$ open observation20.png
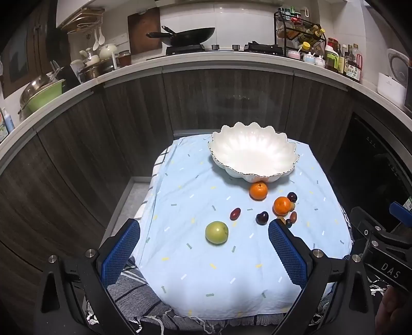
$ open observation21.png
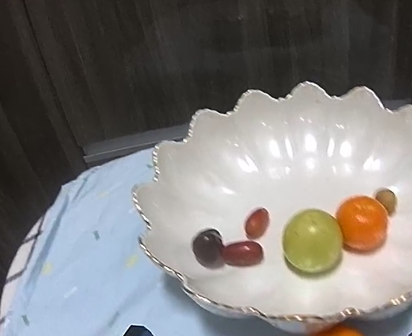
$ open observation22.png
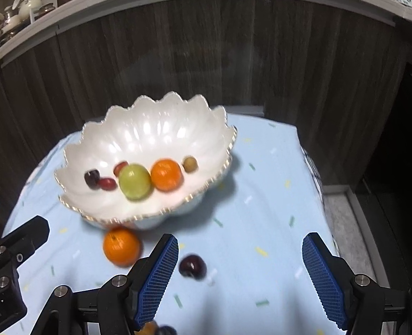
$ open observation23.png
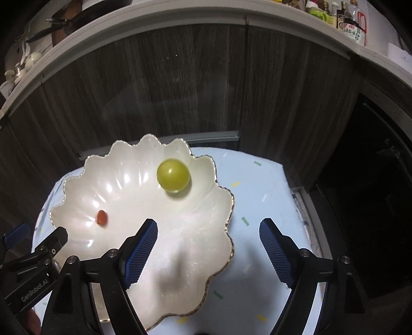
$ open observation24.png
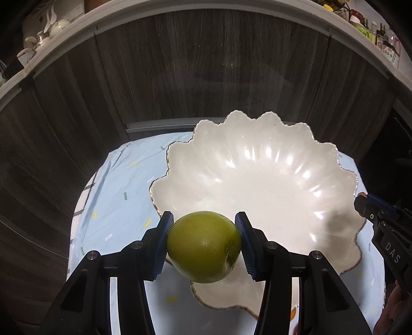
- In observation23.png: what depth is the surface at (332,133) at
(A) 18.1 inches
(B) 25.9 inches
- A
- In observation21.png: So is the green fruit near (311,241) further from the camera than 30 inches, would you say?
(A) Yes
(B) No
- B
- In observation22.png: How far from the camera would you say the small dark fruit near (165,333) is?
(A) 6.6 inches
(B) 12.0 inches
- A
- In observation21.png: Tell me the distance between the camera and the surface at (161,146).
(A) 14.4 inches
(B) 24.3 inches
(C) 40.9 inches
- A
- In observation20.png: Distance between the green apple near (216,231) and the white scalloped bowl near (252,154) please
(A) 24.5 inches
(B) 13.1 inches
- B
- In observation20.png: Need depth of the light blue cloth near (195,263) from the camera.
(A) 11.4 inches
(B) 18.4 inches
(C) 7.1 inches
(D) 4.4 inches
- A
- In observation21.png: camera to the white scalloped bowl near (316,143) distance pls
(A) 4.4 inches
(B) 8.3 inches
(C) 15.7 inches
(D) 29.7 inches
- C
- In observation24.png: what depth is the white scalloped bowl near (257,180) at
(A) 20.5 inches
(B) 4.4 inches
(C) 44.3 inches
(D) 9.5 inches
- D
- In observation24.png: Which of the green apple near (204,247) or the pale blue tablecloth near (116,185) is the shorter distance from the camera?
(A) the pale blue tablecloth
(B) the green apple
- B
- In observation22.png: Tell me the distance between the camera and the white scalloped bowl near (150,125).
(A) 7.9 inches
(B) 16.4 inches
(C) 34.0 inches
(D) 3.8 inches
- B
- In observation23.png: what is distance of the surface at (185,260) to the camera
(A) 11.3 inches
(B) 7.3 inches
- B
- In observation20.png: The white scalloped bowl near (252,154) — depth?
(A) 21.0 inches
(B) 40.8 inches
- A
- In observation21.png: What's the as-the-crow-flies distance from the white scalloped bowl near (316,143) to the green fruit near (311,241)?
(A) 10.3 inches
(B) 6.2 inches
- B
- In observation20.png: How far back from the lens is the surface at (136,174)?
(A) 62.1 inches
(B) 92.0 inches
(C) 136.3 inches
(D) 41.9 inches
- D
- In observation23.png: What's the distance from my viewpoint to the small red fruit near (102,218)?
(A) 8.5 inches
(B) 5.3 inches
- A
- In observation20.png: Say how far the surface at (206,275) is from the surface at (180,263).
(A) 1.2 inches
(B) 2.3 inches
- B
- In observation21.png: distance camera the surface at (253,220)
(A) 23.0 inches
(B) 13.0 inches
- B
